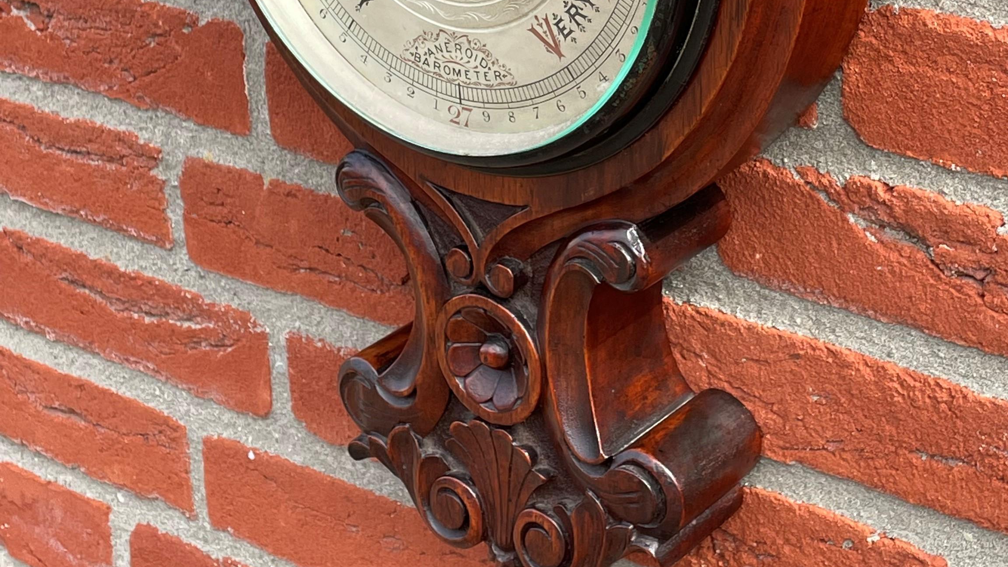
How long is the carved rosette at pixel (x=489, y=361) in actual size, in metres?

0.044

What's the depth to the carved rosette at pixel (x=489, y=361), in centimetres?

80.4

